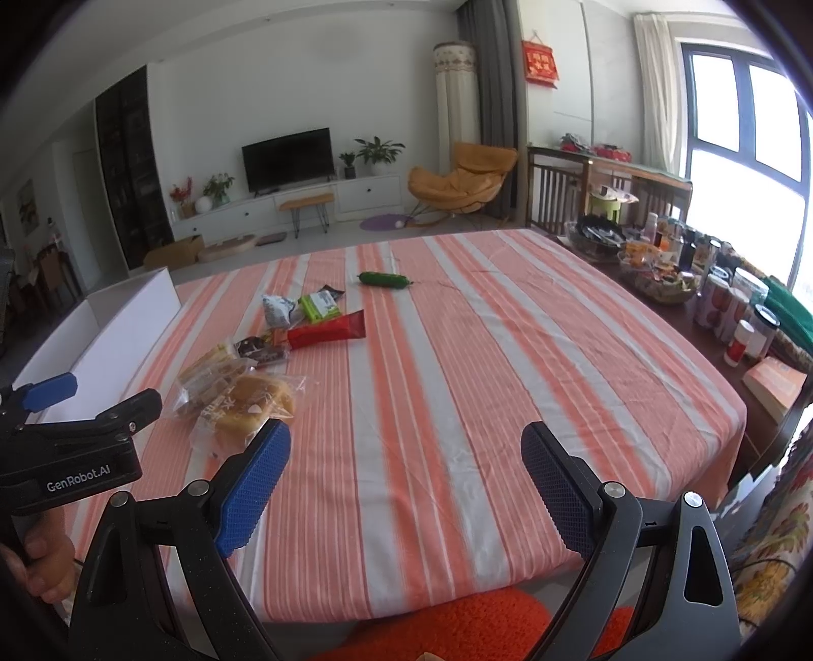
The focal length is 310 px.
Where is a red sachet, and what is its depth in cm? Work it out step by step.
Position in the image: (348, 327)
Edge pixels: (288, 342), (364, 323)
Apparent size = √((364 − 288)² + (342 − 323)²) = 78 px
True size ≈ 10.5 cm
Distance from the camera = focal length × true size ÷ apparent size = 310 × 10.5 ÷ 78 = 41.7 cm
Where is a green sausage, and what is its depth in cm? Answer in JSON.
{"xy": [374, 278], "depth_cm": 53.7}
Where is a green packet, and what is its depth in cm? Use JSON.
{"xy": [317, 306], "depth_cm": 46.4}
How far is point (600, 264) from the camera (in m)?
0.727
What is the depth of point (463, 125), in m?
2.255
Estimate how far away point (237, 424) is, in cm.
24.5
